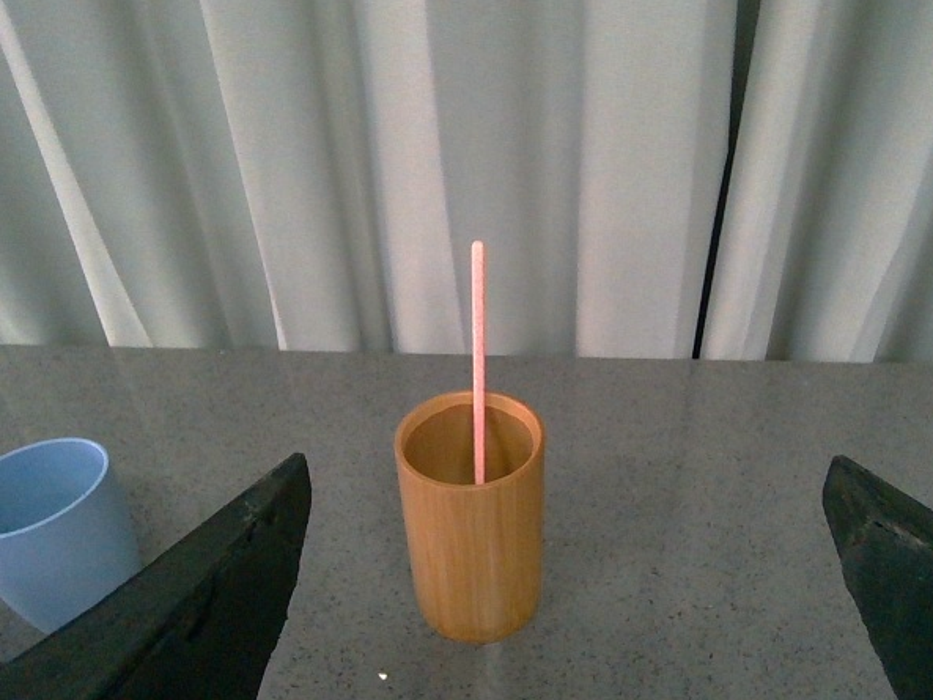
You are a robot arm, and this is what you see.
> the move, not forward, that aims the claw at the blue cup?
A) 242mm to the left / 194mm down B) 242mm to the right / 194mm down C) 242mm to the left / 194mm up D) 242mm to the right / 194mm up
A
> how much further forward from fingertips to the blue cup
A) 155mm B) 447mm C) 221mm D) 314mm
A
